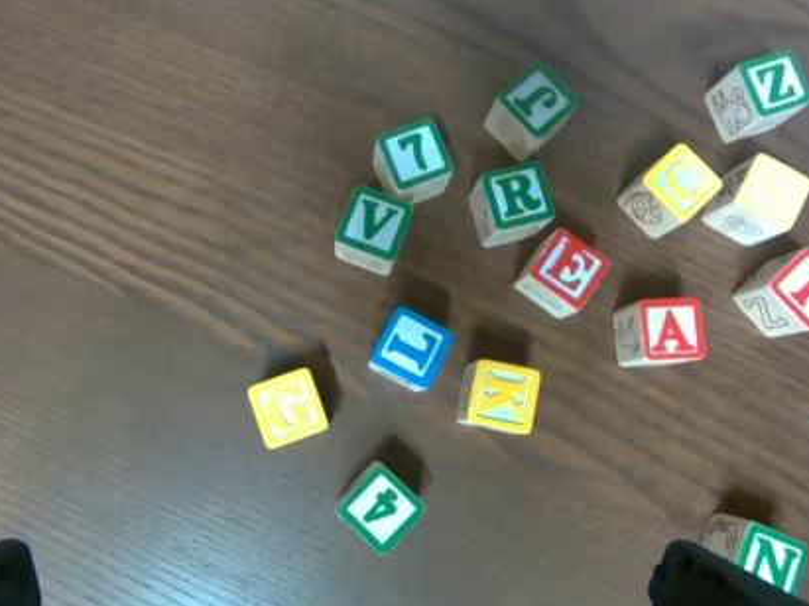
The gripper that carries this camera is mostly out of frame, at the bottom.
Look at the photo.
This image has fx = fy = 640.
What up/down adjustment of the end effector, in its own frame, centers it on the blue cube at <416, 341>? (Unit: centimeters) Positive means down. 5.4
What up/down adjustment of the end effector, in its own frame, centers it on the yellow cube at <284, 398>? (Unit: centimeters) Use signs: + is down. 7.6
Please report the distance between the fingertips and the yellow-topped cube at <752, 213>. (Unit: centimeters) 30.9
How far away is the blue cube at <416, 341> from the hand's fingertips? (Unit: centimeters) 20.9
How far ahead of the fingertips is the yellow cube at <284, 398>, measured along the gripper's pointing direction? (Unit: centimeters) 18.4
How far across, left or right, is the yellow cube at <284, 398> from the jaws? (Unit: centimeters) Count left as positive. 2.5
